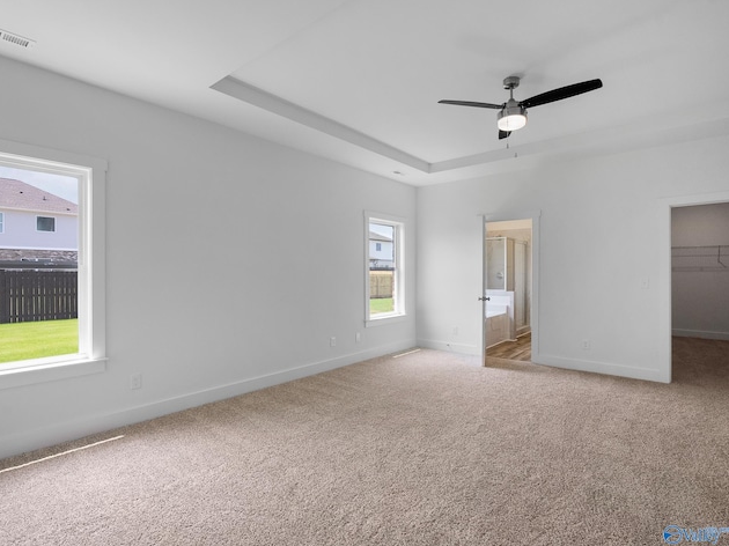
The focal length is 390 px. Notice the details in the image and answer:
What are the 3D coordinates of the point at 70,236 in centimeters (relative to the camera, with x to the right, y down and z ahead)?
(-228, -28, 301)

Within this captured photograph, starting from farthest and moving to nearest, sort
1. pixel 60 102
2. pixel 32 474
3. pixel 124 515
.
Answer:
pixel 60 102
pixel 32 474
pixel 124 515

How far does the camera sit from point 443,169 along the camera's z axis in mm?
5472

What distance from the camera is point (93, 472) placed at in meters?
2.43

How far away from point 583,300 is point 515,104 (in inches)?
117

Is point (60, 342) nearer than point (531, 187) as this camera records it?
Yes

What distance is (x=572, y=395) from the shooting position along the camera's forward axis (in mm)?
3944

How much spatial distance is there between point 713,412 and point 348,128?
14.3 feet

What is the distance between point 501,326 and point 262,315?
445 centimetres

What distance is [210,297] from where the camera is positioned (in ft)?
12.1

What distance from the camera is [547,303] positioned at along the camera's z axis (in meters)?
5.19

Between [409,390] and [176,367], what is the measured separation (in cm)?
226

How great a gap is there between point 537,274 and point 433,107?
280 centimetres

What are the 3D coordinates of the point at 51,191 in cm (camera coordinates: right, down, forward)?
(-236, -61, 293)

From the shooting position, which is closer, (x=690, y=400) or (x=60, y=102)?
(x=60, y=102)

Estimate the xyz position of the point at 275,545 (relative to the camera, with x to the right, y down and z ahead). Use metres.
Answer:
(-0.41, 1.25, 1.79)

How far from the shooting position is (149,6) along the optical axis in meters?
2.11

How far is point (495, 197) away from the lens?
222 inches

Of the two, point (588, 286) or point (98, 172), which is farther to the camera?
point (588, 286)

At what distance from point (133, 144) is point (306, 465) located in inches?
112

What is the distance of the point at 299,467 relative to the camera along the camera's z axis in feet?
8.18

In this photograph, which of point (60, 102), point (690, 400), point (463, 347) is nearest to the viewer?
point (60, 102)

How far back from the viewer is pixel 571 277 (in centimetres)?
503
